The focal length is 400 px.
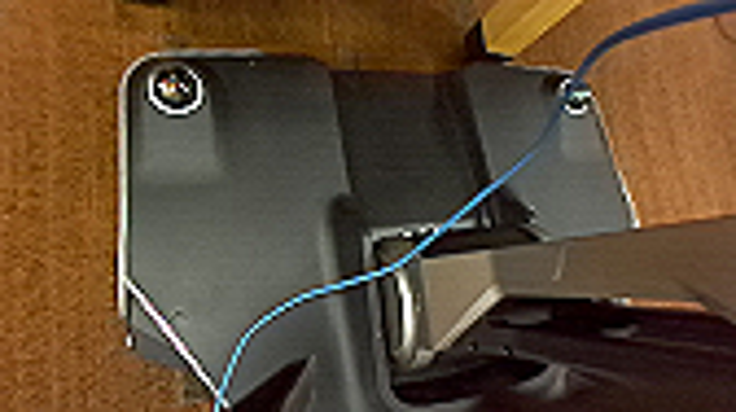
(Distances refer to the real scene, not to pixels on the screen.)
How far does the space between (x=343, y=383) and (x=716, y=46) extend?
1490 millimetres

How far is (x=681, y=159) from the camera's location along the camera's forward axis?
1.059m

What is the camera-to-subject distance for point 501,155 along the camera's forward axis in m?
0.521

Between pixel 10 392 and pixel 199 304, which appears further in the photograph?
pixel 10 392

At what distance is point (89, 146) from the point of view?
63.3 centimetres

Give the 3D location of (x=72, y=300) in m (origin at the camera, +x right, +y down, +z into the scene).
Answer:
(-0.443, 0.141, 0.596)

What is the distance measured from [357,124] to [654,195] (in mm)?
909

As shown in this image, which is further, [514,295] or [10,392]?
[10,392]

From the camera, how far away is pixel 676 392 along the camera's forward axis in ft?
0.534

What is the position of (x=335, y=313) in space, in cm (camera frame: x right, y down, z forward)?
(-3.1, 10.3, 38.3)

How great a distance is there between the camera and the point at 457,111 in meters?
0.545

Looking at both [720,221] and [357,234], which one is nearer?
[720,221]

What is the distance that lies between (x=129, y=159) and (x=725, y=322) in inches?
18.36

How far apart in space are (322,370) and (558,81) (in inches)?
20.49

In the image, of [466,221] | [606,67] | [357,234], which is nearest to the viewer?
[357,234]

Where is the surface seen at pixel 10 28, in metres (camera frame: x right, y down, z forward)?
(-0.561, -0.280, 0.623)

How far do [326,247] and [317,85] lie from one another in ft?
0.635

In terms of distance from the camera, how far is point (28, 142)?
1.995 feet

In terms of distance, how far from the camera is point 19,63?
620mm

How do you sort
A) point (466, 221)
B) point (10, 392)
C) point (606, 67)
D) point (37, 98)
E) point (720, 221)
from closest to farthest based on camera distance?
1. point (720, 221)
2. point (466, 221)
3. point (10, 392)
4. point (37, 98)
5. point (606, 67)

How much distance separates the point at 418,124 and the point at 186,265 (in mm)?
331

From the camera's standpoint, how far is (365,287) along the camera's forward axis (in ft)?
1.219

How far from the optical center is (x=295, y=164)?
16.83 inches
